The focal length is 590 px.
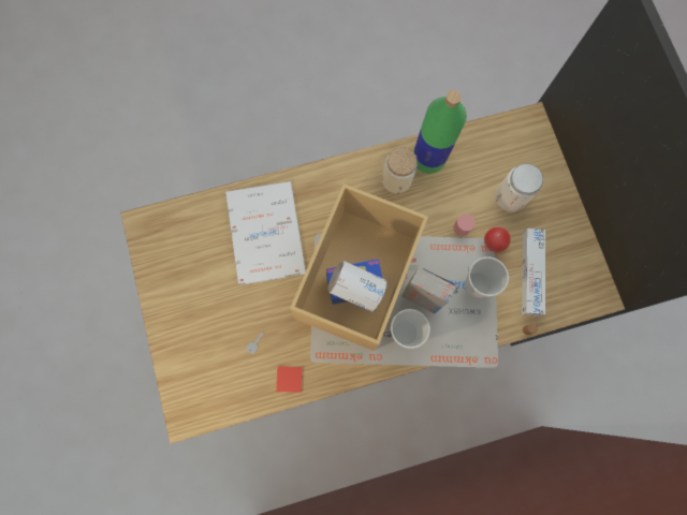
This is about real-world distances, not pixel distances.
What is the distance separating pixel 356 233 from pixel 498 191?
363 millimetres

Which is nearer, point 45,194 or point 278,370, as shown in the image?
point 278,370

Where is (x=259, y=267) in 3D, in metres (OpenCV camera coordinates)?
(-0.203, 0.025, 1.413)

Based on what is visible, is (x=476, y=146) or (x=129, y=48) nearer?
(x=476, y=146)

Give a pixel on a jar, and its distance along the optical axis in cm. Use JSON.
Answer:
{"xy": [519, 187], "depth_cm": 134.3}

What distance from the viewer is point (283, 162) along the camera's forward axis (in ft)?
8.178

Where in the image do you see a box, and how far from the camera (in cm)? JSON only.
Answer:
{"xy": [428, 291], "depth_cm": 124.2}

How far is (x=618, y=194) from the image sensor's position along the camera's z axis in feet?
4.305

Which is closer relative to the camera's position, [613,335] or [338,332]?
[338,332]

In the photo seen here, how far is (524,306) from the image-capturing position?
1.396 metres

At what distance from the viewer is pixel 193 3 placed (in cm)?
266.3

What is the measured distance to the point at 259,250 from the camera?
1.423 metres

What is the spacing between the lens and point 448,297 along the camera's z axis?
4.068ft

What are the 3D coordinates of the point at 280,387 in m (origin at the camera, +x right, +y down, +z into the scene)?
(-0.145, 0.300, 1.354)

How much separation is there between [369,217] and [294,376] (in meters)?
0.417

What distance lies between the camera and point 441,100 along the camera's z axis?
1.235 metres

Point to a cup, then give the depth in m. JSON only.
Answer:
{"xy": [410, 328], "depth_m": 1.393}

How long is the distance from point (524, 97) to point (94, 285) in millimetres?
1983

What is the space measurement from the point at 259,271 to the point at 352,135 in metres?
1.272

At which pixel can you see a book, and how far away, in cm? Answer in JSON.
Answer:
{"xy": [265, 233], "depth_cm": 143.3}

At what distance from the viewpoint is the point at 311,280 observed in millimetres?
1362
